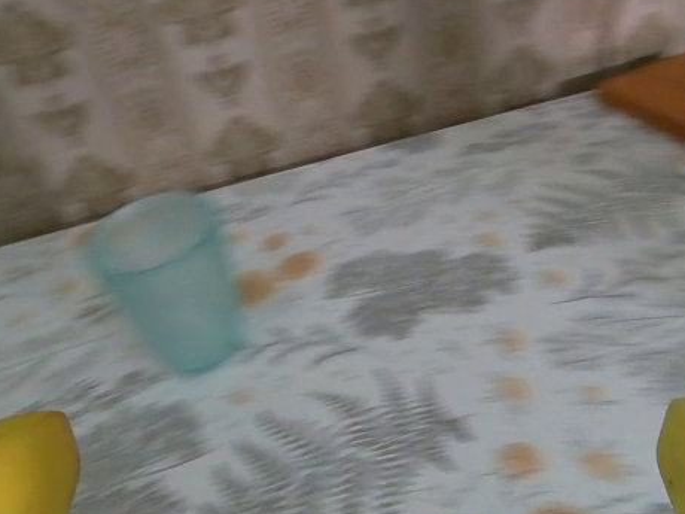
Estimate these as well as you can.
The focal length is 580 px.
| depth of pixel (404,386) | 34.0 cm |
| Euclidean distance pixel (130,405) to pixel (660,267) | 35.0 cm |
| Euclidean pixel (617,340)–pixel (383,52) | 32.8 cm |
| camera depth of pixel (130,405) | 36.6 cm |
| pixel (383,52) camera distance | 52.7 cm |
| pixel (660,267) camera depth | 37.5 cm |
